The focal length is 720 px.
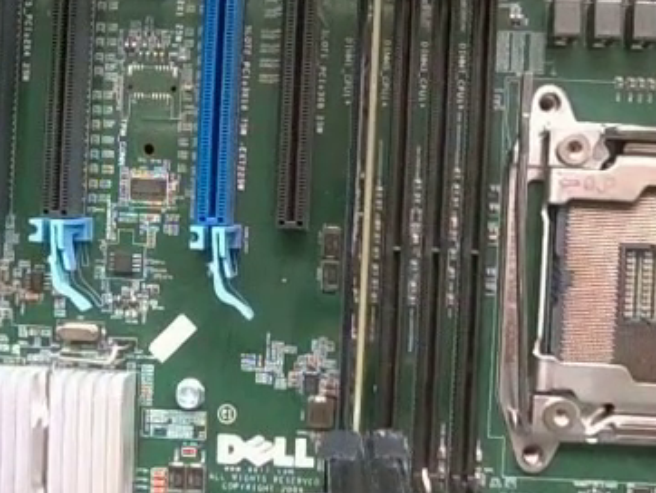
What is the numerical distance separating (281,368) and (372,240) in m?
0.04

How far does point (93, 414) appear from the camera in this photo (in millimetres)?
187

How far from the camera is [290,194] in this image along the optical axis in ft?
0.61

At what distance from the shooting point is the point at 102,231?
0.19m

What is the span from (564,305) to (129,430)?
12.0 centimetres

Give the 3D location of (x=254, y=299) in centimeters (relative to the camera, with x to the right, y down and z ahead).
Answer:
(-2.0, 1.4, 19.4)

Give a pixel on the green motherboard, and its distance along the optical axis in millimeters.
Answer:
[203,372], 195 millimeters

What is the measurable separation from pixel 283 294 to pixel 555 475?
3.46 inches

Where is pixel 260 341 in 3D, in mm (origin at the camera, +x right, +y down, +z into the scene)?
(-18, 26, 194)

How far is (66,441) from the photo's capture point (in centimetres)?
18.6

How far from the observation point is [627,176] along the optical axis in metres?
0.18

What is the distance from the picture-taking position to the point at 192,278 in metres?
0.19

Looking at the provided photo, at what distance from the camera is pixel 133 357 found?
0.20 m

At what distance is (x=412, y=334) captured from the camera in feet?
0.62

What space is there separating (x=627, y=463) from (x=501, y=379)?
0.04 m

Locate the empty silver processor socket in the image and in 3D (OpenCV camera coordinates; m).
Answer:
[655,270], at (0.087, 0.006, 0.189)
